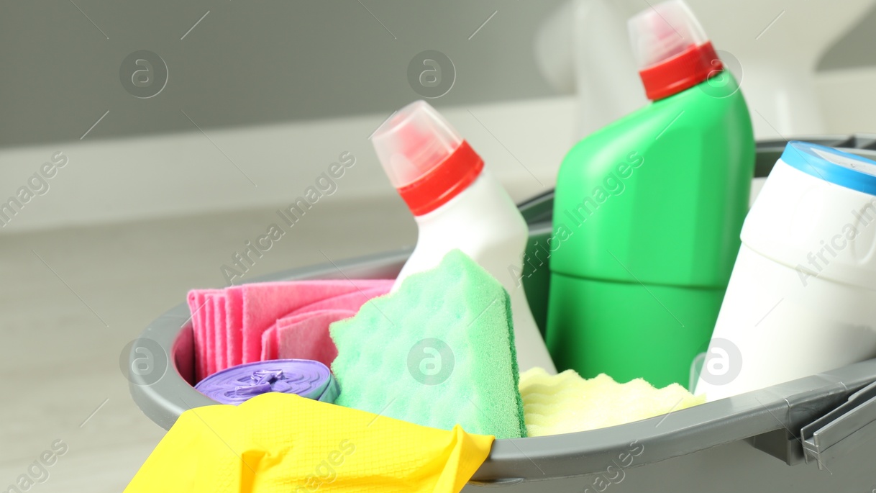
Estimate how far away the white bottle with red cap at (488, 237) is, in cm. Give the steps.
Edges: (406, 106), (554, 372)
Actual size ≈ 13.5 cm
Apparent size = sqrt((554 - 406)^2 + (372 - 106)^2) = 304 px
Focal length ≈ 4040 px
Distance = focal length * actual size / apparent size = 4040 * 13.5 / 304 = 179.4 cm
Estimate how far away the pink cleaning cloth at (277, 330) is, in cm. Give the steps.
Edges: (188, 306), (393, 284)
Actual size ≈ 9.0 cm
Apparent size = sqrt((393 - 188)^2 + (306 - 284)^2) = 206 px
Distance = focal length * actual size / apparent size = 4040 * 9.0 / 206 = 176.5 cm
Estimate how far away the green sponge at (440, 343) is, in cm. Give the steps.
Edges: (331, 367), (518, 365)
Actual size ≈ 8.0 cm
Apparent size = sqrt((518 - 331)^2 + (367 - 365)^2) = 187 px
Distance = focal length * actual size / apparent size = 4040 * 8.0 / 187 = 172.8 cm
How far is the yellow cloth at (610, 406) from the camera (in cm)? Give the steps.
Edges: (522, 401), (703, 401)
Actual size ≈ 7.8 cm
Apparent size = 703 - 522 = 181 px
Distance = focal length * actual size / apparent size = 4040 * 7.8 / 181 = 174.1 cm
